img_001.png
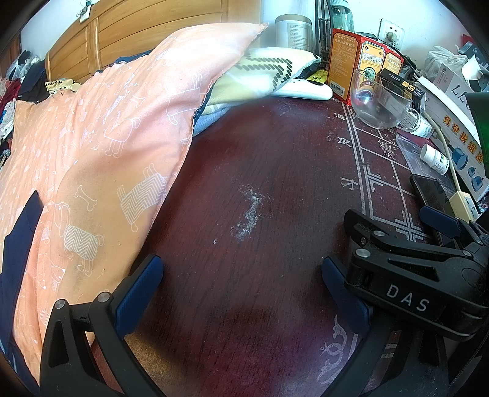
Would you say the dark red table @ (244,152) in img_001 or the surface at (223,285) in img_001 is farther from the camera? The dark red table @ (244,152) in img_001, it's more distant.
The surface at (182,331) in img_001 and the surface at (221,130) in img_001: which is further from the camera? That's the surface at (221,130) in img_001.
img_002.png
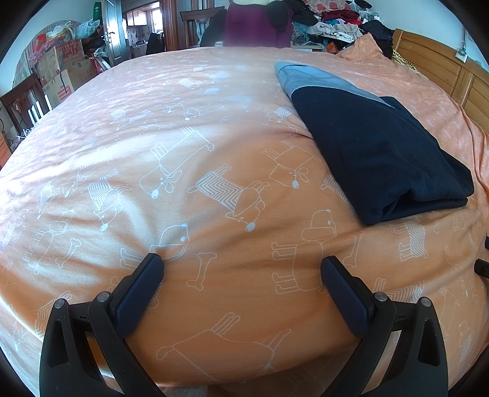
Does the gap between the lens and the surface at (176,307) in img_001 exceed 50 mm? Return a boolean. true
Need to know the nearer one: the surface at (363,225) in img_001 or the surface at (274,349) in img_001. I'd say the surface at (274,349) in img_001.
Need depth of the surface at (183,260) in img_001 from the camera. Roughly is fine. It's 107 mm away.
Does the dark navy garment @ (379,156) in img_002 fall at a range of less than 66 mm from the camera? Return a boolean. false
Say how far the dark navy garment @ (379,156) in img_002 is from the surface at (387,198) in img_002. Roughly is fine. I get 40 mm.
